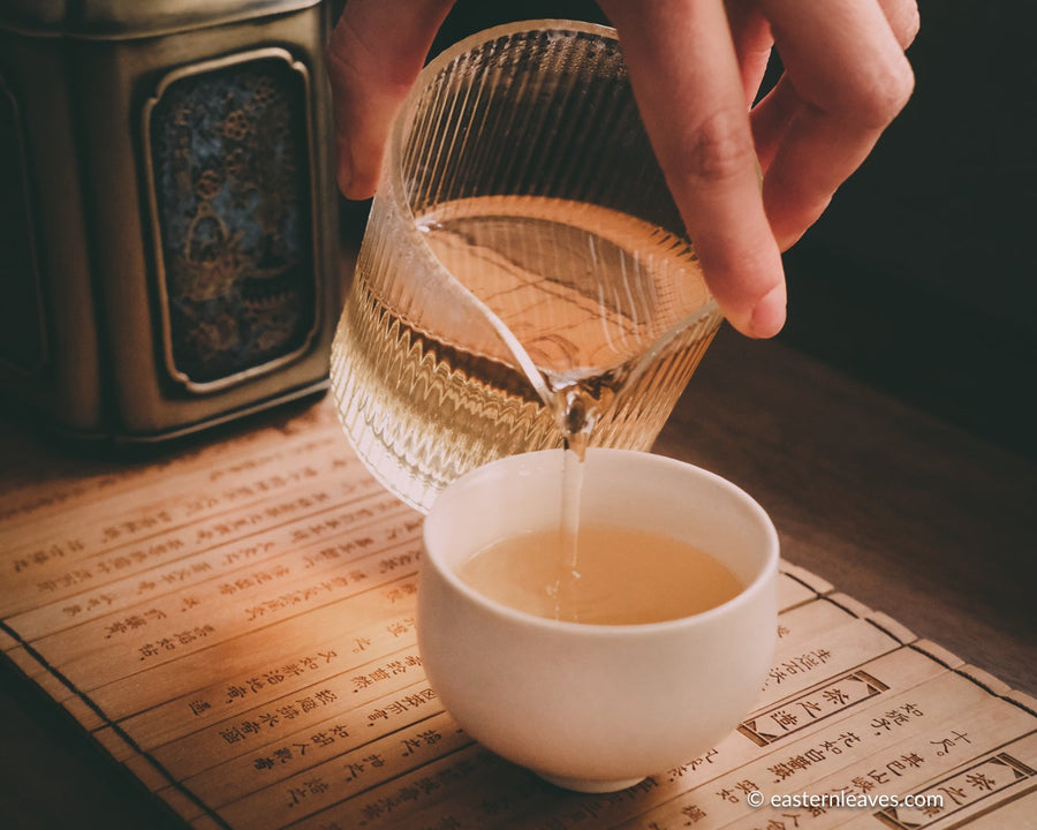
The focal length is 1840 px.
the glass pitcher rim @ column 417, row 235, width
Measure in cm. approx. 7.6 cm
open gripper how much for the white porcelain cup? Measure in cm. approx. 6.6 cm
Find the depth of the glass pitcher rim @ column 417, row 235. Measure in cm. approx. 36.6 cm
